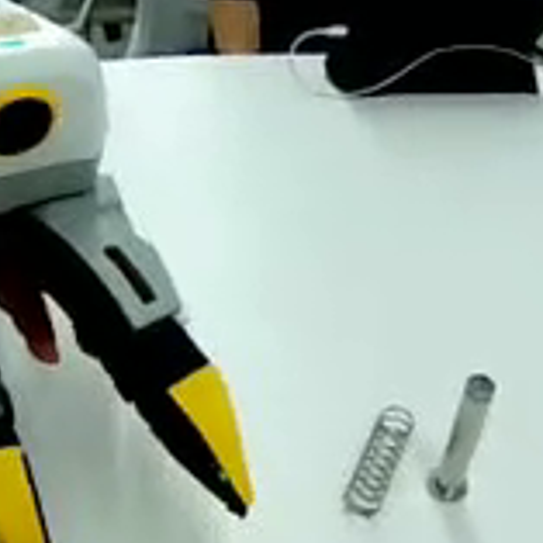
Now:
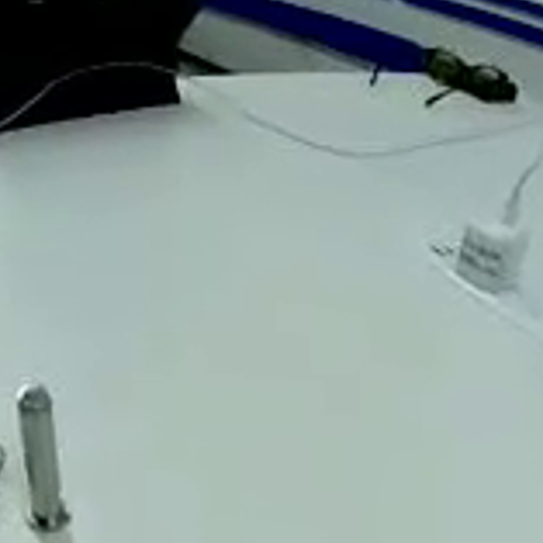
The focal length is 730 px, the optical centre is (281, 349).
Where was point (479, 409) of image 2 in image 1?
out of view
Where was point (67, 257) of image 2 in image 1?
[454, 240]
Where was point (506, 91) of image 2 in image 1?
out of view
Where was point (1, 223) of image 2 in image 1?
[386, 193]
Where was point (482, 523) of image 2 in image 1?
out of view
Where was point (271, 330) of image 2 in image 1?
out of view
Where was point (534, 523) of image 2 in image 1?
out of view
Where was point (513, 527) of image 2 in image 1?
out of view
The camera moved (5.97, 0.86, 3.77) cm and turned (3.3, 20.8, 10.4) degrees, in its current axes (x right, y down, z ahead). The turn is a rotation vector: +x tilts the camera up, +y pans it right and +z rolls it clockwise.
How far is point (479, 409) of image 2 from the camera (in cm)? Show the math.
In image 1: out of view, so can't triangulate
Depth by eye ≈ 35.0 cm
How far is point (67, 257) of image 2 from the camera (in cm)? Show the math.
In image 1: (454, 240)
Lens distortion: too large to triangulate
Depth by eye ≈ 42.4 cm
